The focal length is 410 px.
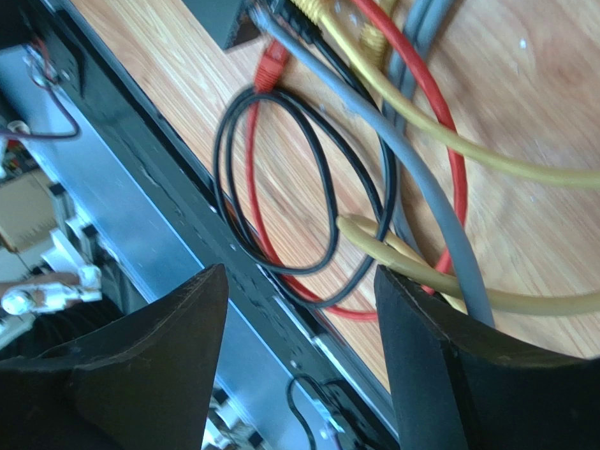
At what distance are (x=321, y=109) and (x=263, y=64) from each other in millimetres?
40

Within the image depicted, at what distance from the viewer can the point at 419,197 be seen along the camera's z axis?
0.214m

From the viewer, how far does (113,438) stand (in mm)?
64

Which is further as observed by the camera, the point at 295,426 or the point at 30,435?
the point at 295,426

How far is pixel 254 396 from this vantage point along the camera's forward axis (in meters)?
0.686

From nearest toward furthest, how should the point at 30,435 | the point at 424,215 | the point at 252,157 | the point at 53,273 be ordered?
the point at 30,435 → the point at 424,215 → the point at 252,157 → the point at 53,273

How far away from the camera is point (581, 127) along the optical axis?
0.475ft

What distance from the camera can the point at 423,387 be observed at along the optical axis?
89 mm

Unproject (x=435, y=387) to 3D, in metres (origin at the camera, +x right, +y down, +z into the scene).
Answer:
(0.027, 0.032, 0.080)

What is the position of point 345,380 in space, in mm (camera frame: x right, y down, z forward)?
(45, 152, 400)

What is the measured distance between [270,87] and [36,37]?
358 millimetres

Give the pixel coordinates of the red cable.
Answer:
(459, 182)

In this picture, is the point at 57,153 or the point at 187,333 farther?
the point at 57,153

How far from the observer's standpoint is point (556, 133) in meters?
0.151

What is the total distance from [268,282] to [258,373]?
0.814 ft

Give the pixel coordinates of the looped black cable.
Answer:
(232,180)

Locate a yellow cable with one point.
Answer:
(571, 179)

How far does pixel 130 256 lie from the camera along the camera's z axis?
2.474 feet

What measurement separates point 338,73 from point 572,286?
0.469ft

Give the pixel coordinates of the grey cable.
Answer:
[418,180]

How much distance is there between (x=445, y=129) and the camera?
15.8 cm
